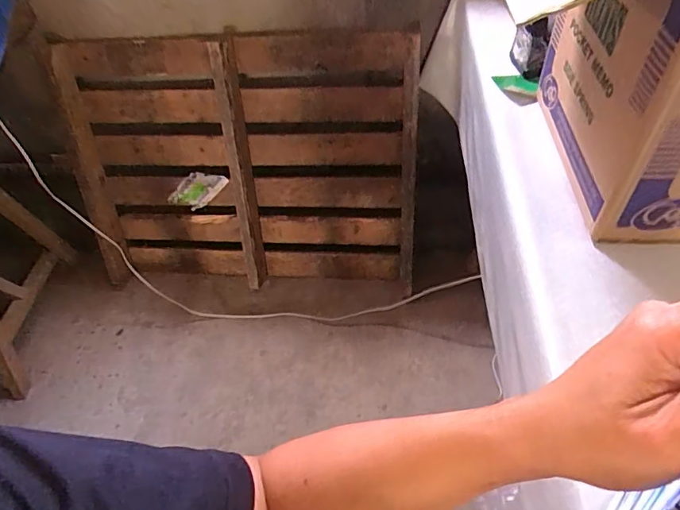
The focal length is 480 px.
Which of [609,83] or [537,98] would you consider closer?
[609,83]

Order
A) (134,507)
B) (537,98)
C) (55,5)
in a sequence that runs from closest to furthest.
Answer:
1. (134,507)
2. (537,98)
3. (55,5)

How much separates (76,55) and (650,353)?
1.46m

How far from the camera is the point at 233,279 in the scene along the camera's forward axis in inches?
61.26

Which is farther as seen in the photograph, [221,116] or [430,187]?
[430,187]

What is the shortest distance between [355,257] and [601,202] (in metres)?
1.01

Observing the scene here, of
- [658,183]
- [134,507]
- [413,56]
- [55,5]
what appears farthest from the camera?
[55,5]

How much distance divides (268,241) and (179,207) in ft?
0.95

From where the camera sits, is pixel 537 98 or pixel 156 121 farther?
pixel 156 121

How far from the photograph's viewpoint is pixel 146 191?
1432 millimetres

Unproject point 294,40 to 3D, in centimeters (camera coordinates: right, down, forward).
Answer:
(-11.4, -53.2, 118.4)

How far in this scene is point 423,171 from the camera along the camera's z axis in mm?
1397

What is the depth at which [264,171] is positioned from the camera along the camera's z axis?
1374 mm

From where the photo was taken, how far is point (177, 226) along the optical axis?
1480 mm

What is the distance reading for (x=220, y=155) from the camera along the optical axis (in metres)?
1.34

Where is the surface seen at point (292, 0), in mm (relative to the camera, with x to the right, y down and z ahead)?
(-117, -629, 1178)

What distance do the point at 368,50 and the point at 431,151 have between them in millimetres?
331

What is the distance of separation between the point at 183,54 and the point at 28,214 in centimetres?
64.0

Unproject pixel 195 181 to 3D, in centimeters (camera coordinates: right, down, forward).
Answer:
(-42.5, -21.5, 139.6)

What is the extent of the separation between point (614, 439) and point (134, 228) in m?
1.52

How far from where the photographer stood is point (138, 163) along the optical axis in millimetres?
1390

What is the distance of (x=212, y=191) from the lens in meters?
1.41

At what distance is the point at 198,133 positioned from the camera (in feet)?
4.33
